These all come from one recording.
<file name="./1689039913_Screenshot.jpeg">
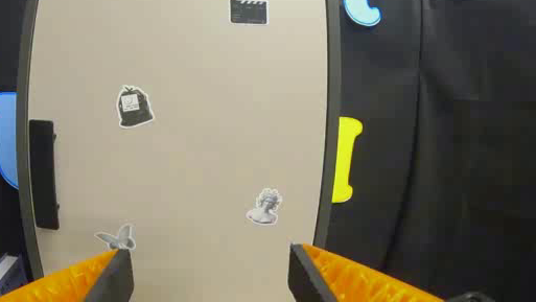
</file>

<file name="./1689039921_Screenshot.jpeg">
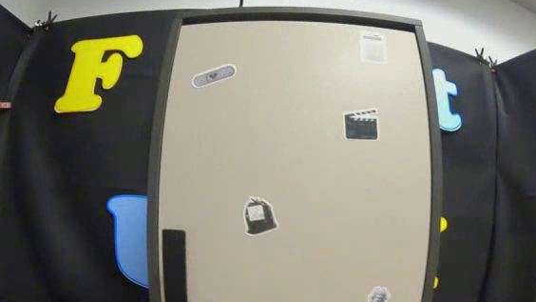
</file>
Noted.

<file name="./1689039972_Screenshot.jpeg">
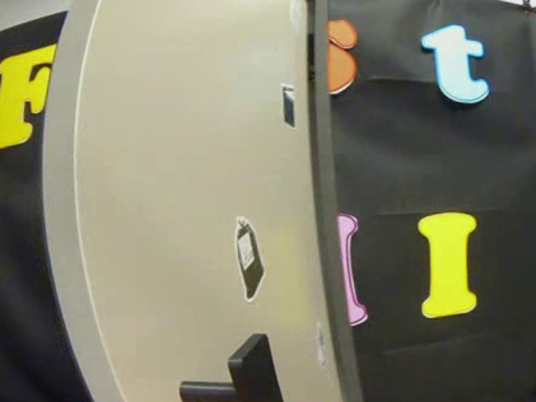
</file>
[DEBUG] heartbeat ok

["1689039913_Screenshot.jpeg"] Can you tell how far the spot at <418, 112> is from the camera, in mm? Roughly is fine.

Around 1216 mm.

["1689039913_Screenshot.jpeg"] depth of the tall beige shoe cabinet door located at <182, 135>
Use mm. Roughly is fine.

367 mm from the camera.

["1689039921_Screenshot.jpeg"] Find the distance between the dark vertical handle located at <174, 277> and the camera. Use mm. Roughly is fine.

Close to 350 mm.

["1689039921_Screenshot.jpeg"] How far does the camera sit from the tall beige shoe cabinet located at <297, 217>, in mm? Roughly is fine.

368 mm, roughly.

